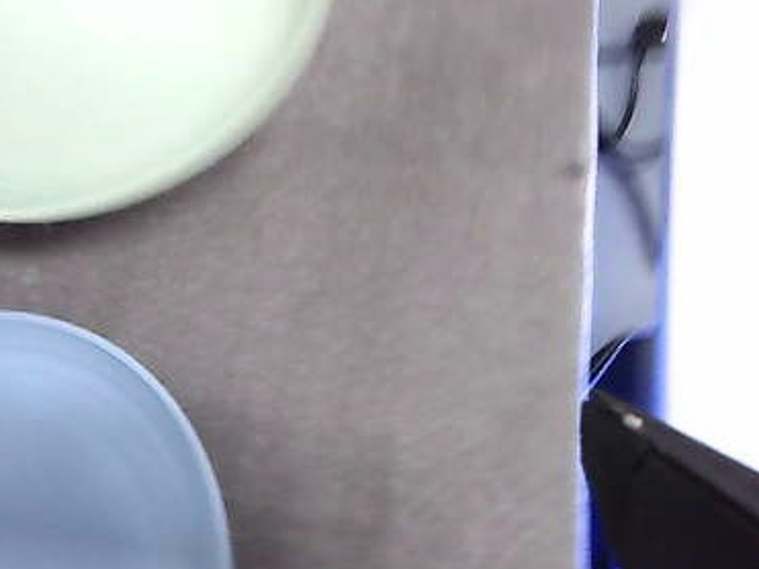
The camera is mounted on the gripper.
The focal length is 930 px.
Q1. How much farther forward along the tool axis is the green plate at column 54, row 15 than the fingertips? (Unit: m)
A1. approx. 0.326 m

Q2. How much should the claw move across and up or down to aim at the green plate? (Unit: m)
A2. left by 0.101 m and up by 0.019 m

